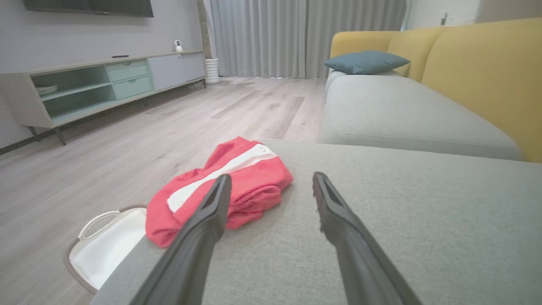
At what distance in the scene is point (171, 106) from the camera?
7.118 feet

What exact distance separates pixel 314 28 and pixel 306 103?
6.071 ft

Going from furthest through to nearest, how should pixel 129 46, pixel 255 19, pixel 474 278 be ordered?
pixel 255 19 > pixel 129 46 > pixel 474 278

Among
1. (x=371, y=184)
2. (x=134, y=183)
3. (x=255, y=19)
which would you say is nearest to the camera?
(x=371, y=184)

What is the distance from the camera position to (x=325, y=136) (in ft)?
2.373

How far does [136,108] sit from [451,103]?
259.4 cm

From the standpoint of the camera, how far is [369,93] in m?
0.933

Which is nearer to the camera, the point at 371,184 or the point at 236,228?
the point at 236,228

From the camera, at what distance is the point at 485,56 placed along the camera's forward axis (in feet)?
2.569

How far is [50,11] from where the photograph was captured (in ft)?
4.648

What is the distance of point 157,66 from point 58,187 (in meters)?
1.583

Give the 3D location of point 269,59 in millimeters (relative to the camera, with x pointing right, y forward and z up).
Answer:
(-22, 3593, 1796)

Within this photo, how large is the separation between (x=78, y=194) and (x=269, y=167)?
1101 mm

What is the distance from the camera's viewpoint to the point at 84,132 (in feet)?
5.314

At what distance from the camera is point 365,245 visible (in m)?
0.065

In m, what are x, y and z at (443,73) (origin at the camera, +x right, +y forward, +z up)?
(0.955, 1.104, 0.492)

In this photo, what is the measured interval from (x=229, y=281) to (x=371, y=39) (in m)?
2.923

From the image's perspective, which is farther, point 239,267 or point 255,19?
point 255,19

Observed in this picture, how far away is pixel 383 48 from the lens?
92.25 inches

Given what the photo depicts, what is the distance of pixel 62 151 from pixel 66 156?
4.62 inches

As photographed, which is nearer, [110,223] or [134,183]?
[110,223]

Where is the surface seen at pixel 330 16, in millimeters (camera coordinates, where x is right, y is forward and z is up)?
(904, 3087, 2219)

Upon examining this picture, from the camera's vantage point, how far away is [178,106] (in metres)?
2.192
